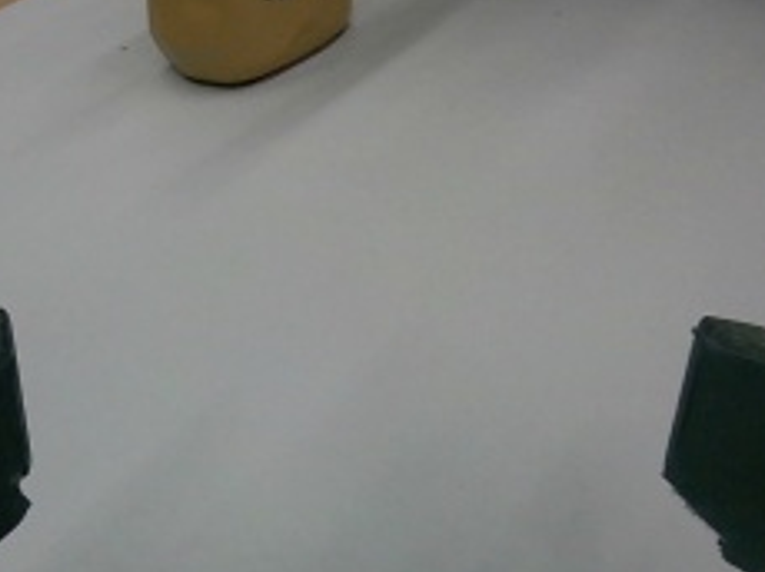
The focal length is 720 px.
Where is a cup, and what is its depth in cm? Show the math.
Location: (247, 28)
Opposite edges: (151, 31), (344, 31)
Apparent size = 344 - 151 = 193 px
Actual size: about 7.8 cm
Depth = focal length * actual size / apparent size = 720 * 7.8 / 193 = 29.1 cm
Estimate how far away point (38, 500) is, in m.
0.162
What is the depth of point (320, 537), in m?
0.145
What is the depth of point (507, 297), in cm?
18.4
